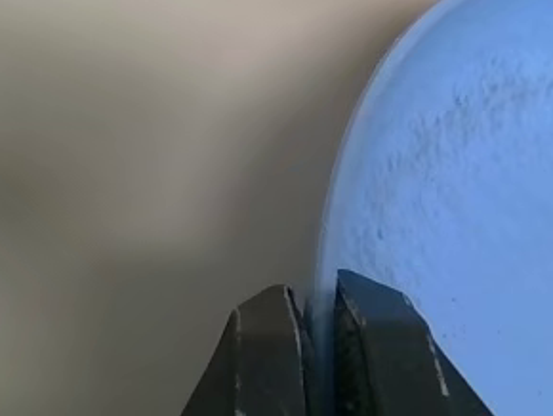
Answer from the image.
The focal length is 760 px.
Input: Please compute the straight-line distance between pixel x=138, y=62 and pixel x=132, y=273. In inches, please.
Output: 1.8
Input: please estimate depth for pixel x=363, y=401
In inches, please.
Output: 2.8
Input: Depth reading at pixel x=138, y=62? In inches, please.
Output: 5.7
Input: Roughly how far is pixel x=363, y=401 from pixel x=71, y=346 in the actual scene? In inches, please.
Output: 2.3
